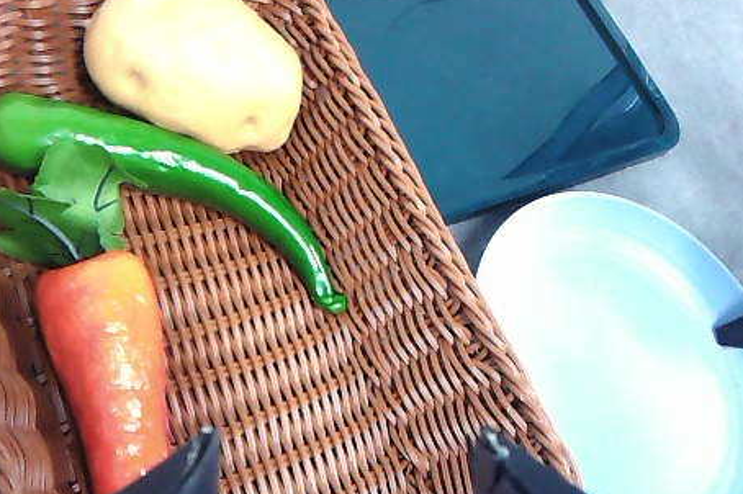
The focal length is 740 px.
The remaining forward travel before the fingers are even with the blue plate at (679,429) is 23.3 cm.
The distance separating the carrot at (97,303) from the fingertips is 15.1 cm.
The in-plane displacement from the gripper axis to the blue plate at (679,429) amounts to 17.6 cm to the right and 12.9 cm down.
